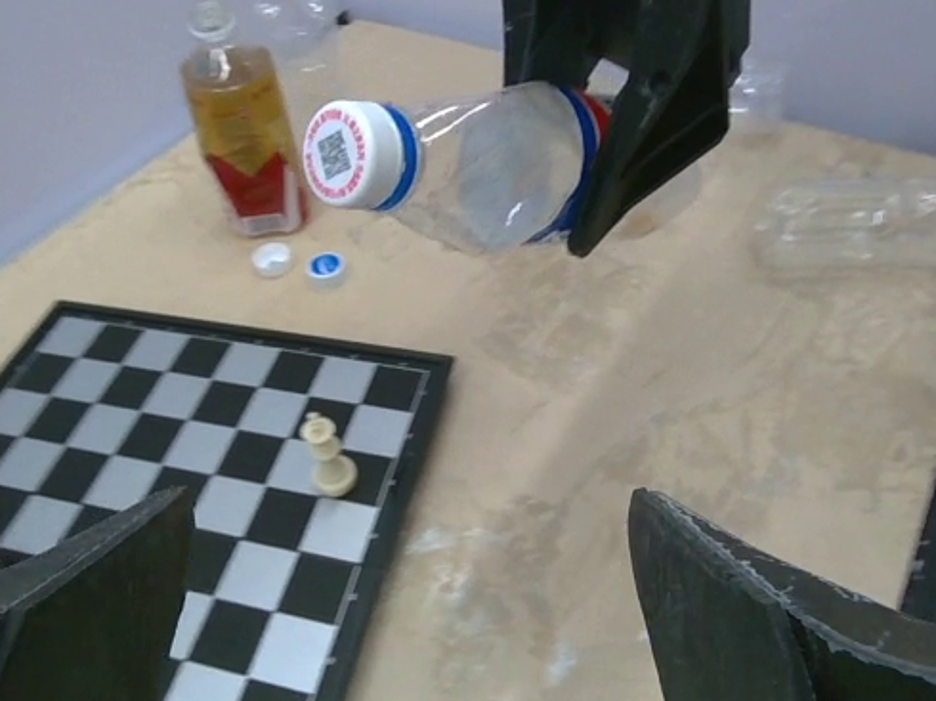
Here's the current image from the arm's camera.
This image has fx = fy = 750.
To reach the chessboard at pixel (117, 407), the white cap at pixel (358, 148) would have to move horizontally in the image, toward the left.
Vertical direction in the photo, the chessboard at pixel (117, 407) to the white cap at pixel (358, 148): up.
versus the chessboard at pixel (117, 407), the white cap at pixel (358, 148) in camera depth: closer
